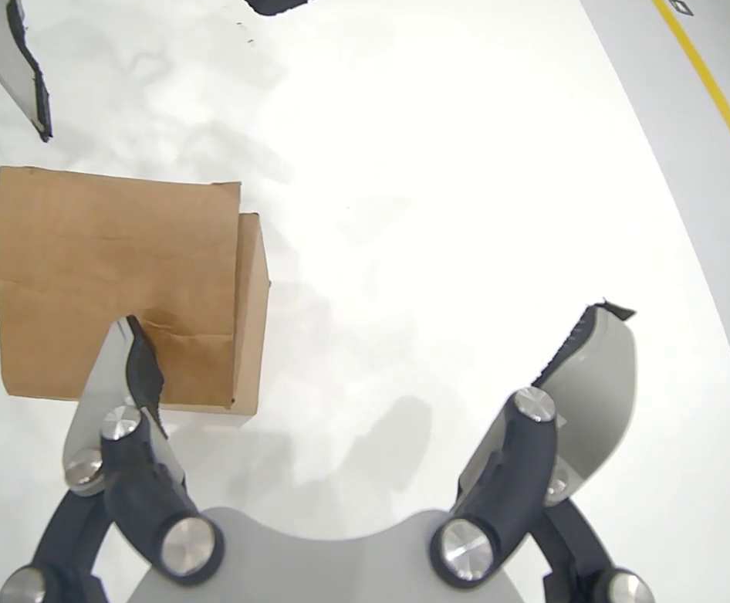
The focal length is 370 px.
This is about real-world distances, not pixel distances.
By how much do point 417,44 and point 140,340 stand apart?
13.44 inches

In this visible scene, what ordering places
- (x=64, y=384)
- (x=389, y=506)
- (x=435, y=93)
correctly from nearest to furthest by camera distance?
(x=64, y=384) → (x=389, y=506) → (x=435, y=93)

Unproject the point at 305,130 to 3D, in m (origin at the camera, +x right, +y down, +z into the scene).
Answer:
(-0.046, -0.127, 0.275)

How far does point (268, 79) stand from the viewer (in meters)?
0.284

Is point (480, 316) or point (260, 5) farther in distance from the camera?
point (480, 316)

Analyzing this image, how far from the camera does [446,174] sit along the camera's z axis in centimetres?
28.3

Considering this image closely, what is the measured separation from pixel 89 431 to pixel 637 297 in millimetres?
327

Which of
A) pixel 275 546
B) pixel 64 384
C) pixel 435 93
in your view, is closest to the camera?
pixel 275 546

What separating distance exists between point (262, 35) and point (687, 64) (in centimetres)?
211.5

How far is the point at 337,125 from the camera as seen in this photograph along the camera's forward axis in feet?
0.921

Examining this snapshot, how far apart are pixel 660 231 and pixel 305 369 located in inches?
11.80

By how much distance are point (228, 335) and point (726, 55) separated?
2.626m

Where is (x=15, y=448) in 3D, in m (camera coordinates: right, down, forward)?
(-0.185, 0.079, 0.180)

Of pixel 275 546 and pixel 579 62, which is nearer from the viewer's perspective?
pixel 275 546

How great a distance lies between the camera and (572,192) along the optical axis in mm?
298

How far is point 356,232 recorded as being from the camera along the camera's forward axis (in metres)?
0.255

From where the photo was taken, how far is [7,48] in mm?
100

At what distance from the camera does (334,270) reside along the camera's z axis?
244 millimetres

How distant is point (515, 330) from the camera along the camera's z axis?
0.828ft

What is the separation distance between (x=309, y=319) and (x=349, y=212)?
82mm

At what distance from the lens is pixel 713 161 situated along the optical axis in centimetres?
137.3

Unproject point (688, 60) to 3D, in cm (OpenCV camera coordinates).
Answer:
(141.9, -105.0, 158.2)

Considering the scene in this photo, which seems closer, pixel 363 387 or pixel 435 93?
pixel 363 387
